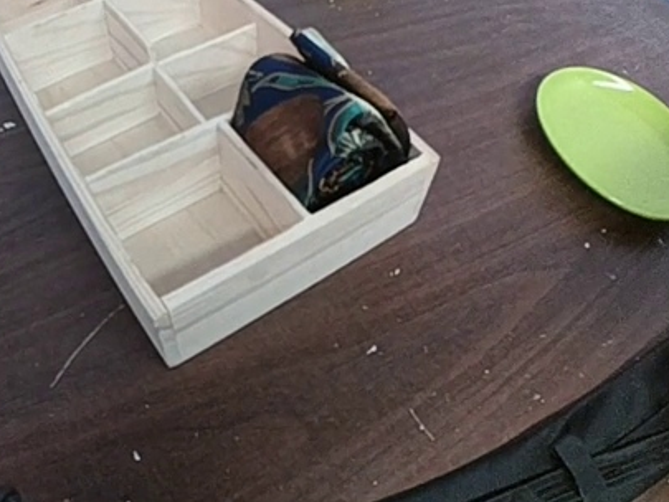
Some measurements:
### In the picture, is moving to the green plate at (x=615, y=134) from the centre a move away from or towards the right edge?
towards

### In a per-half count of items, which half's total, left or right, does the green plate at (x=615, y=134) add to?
right

